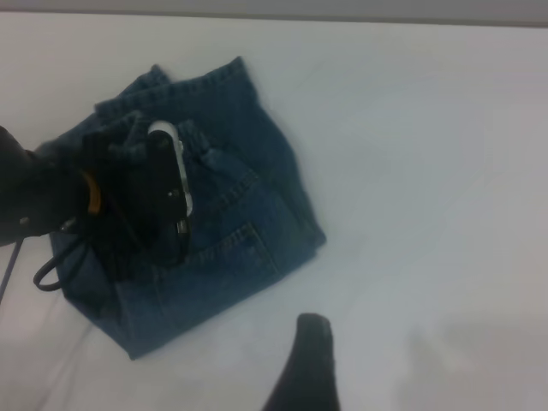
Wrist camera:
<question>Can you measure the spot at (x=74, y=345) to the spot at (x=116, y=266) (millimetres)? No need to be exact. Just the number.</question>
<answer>108</answer>
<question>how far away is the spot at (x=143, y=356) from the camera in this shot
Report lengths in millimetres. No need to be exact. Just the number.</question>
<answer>548</answer>
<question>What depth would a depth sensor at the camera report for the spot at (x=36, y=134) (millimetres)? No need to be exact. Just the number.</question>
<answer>671</answer>
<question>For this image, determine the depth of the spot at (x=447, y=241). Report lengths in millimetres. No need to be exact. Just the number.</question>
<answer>528</answer>
